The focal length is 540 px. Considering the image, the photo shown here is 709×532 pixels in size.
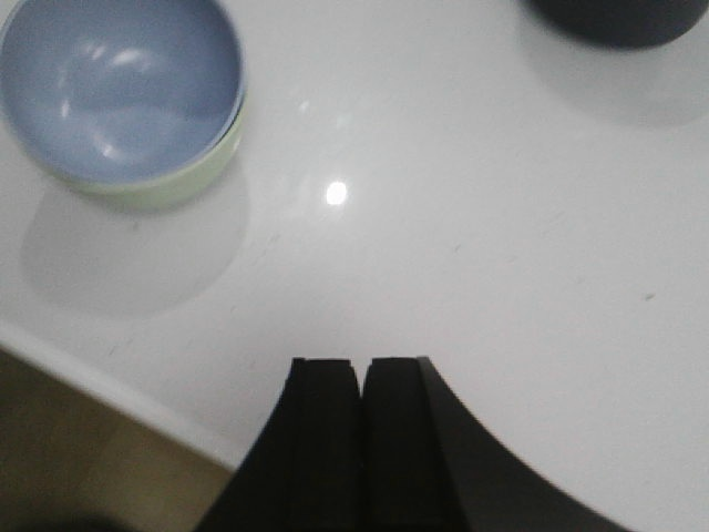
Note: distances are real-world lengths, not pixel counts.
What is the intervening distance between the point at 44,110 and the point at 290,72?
0.17 metres

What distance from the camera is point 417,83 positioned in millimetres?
422

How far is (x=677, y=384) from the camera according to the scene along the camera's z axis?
32.4 centimetres

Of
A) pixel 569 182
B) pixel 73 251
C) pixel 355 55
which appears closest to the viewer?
pixel 73 251

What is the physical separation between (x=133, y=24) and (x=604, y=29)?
34.7 cm

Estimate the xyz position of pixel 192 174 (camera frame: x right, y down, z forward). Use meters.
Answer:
(-0.091, -0.045, 0.314)

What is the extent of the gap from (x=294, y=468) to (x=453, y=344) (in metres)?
0.26

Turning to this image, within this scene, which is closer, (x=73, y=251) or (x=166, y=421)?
(x=166, y=421)

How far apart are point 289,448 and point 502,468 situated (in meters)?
0.03

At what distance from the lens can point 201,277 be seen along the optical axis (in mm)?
340

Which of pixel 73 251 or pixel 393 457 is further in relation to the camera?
pixel 73 251

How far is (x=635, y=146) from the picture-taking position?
404mm

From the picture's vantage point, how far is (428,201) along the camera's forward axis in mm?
374

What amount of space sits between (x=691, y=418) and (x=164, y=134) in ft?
1.21

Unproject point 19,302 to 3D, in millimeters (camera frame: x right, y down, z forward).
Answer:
(-197, 29, 327)

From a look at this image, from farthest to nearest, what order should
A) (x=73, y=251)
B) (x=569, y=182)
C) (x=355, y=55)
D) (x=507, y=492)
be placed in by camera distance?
1. (x=355, y=55)
2. (x=569, y=182)
3. (x=73, y=251)
4. (x=507, y=492)

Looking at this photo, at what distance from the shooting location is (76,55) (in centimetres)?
34.8

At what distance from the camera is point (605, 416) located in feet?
1.03

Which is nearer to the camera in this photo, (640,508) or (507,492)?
(507,492)

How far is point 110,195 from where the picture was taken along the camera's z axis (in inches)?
12.07

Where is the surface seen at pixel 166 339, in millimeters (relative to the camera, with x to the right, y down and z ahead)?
(-108, 51, 321)

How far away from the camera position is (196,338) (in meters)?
0.32
